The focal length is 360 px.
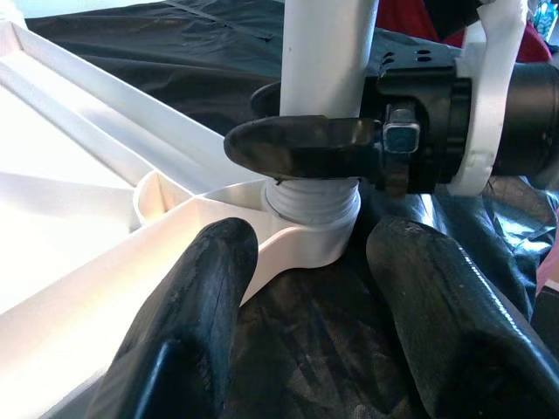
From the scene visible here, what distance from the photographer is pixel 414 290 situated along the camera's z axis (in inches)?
2.89

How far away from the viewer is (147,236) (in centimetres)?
15.4

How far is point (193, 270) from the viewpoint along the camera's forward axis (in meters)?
0.07

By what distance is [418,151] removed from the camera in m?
0.13

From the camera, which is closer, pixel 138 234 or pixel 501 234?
pixel 138 234

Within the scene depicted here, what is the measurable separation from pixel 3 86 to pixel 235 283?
1.147ft

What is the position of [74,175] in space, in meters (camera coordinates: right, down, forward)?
(-0.131, -0.022, 0.223)

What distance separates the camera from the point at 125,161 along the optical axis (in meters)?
0.22

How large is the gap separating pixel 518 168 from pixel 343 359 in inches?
4.05

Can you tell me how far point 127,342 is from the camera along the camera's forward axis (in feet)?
0.20

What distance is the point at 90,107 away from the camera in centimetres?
28.1

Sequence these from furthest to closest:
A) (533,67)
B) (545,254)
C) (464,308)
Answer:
(545,254) → (533,67) → (464,308)

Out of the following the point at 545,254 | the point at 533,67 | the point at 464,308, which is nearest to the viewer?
the point at 464,308

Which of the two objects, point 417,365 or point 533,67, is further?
point 533,67

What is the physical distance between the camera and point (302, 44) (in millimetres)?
134

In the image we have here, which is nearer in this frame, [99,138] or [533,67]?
[533,67]

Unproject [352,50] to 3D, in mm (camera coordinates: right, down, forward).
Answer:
(26, -59, 131)

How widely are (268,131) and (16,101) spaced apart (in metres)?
0.27

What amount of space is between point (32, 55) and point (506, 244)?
0.44 m

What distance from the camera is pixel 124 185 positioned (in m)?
0.22

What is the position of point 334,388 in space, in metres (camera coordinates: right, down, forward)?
(0.021, 0.072, 0.143)

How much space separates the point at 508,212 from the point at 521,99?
5.41 inches

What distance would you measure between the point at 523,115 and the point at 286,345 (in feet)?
0.42
